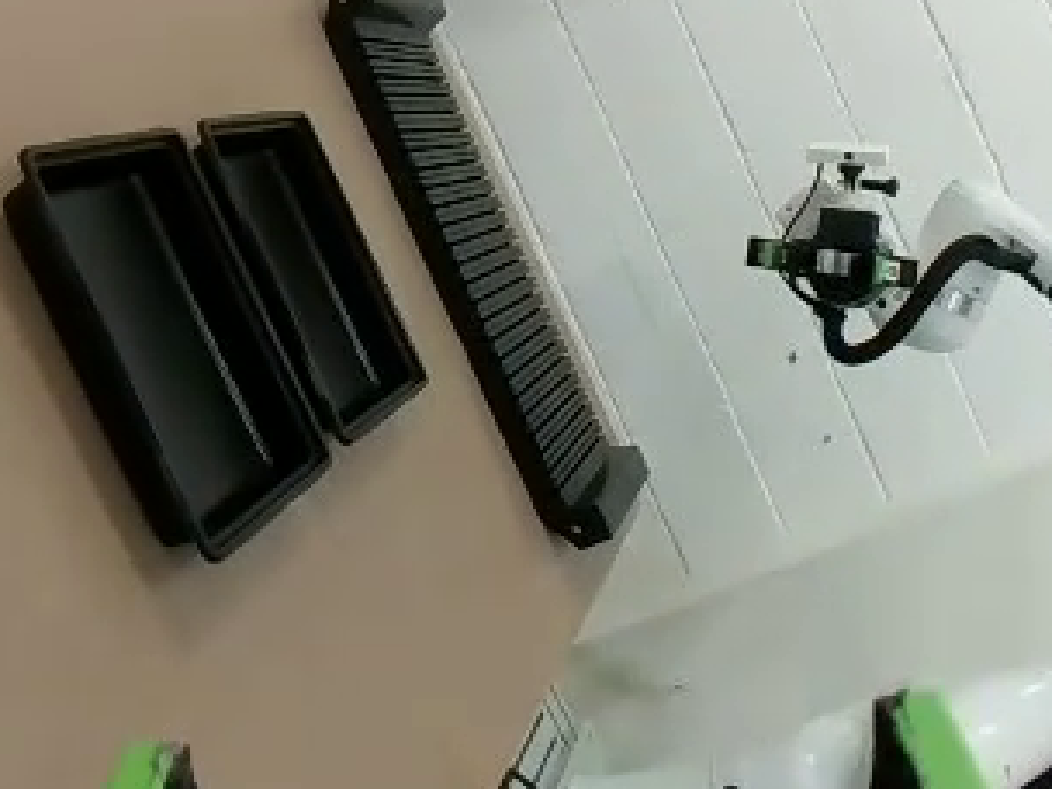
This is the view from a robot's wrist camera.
At what distance from the camera does the trays appear, in mm? Number only. -> 606
